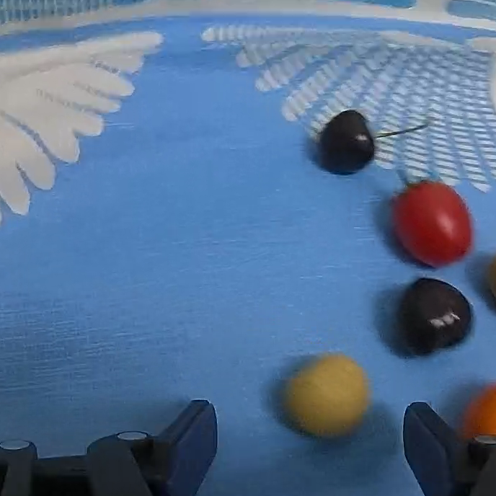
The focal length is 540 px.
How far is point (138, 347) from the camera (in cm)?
17.5
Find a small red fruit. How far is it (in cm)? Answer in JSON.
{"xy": [430, 213], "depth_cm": 19.8}
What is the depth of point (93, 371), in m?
0.168
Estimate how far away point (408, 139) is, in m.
0.242
